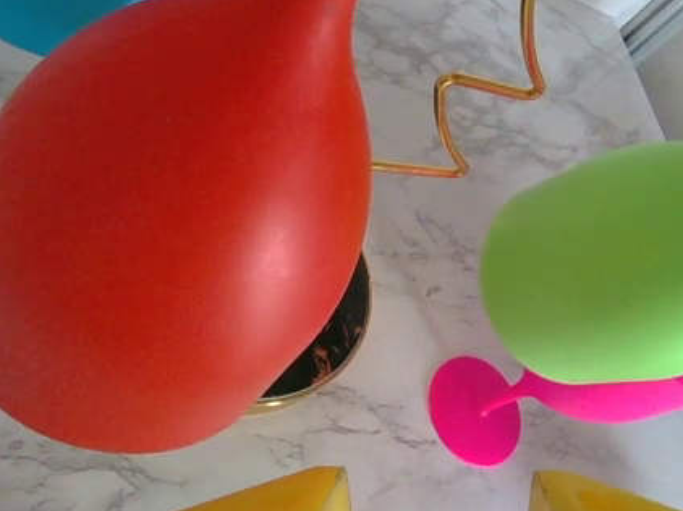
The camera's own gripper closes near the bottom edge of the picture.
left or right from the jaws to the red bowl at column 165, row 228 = left
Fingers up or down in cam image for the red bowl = up
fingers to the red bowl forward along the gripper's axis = 3.2 centimeters
